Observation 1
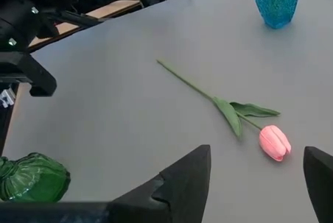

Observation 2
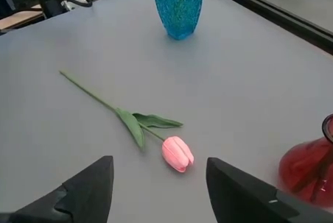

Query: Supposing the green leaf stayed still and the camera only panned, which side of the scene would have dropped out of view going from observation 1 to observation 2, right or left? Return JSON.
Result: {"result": "left"}
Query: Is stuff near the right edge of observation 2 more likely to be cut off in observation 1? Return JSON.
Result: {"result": "yes"}
